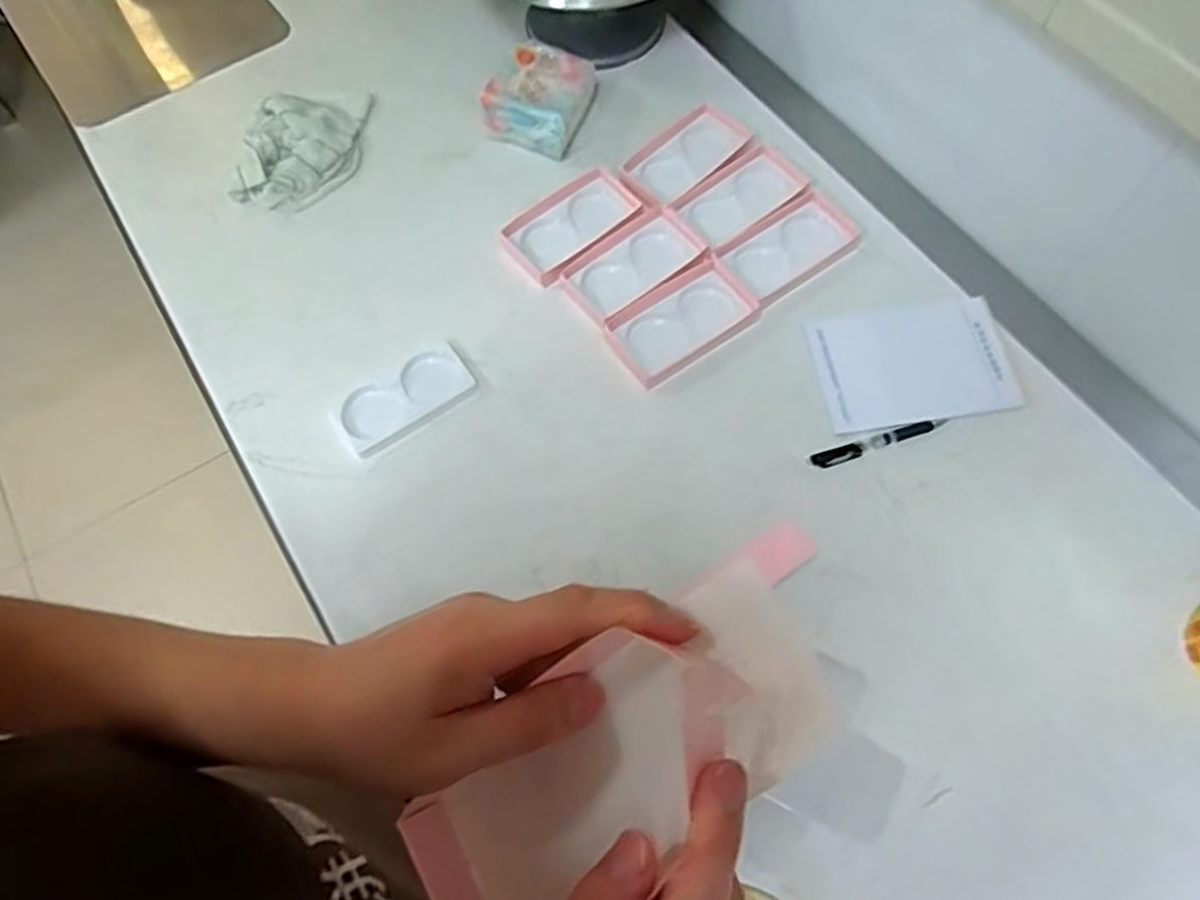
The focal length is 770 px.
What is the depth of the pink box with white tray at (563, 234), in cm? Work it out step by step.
Opposite edges: (518, 263), (621, 181)
Physical size: about 14.6 cm
Size in pixels = sqrt((621 - 518)^2 + (263 - 181)^2) = 132 px
Depth = focal length * physical size / size in pixels = 770 * 14.6 / 132 = 85.2 cm
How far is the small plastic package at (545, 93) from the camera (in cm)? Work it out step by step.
Opposite edges: (487, 80), (583, 120)
Physical size: about 12.2 cm
Size in pixels = sqrt((583 - 487)^2 + (120 - 80)^2) = 104 px
Depth = focal length * physical size / size in pixels = 770 * 12.2 / 104 = 90.3 cm
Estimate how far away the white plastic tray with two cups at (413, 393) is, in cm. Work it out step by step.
Opposite edges: (344, 438), (466, 363)
Physical size: about 14.3 cm
Size in pixels = sqrt((466 - 344)^2 + (438 - 363)^2) = 143 px
Depth = focal length * physical size / size in pixels = 770 * 14.3 / 143 = 77.0 cm
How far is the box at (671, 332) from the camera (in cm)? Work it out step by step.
Opposite edges: (620, 360), (739, 282)
Physical size: about 14.8 cm
Size in pixels = sqrt((739 - 620)^2 + (360 - 282)^2) = 142 px
Depth = focal length * physical size / size in pixels = 770 * 14.8 / 142 = 80.3 cm
